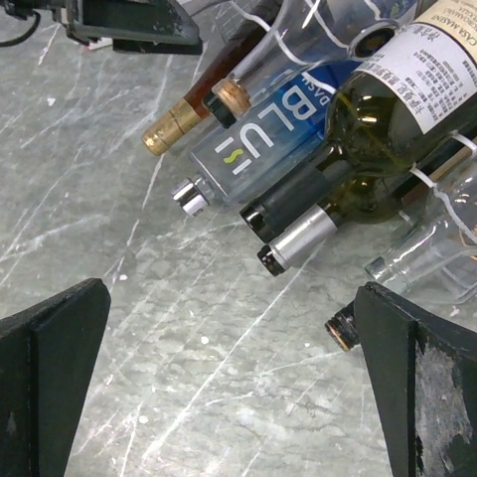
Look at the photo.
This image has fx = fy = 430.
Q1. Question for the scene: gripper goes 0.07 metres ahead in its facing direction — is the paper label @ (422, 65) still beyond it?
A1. Yes.

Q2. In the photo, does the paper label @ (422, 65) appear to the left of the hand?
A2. No.

